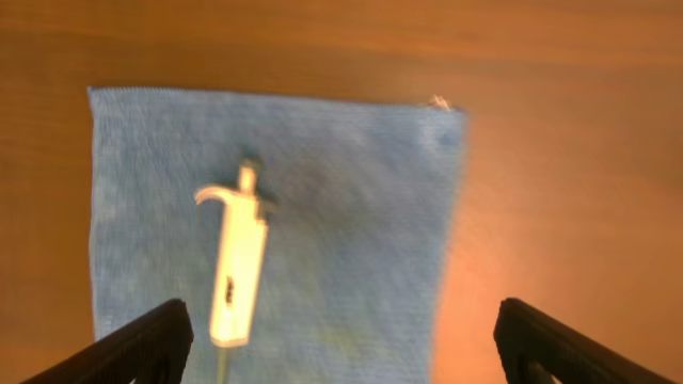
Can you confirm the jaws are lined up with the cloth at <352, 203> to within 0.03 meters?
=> no
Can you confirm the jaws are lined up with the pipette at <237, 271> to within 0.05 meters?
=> no
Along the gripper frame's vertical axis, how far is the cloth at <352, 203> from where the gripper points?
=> In the end effector's frame, the vertical correction needed to align with the cloth at <352, 203> is 6 centimeters down.
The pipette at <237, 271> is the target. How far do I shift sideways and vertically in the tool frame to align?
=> Go 8 centimeters to the left and 10 centimeters down.
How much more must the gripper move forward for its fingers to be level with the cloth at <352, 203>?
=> I'd say 18 centimeters.
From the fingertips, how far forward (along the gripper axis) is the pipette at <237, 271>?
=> Estimated 14 centimeters.
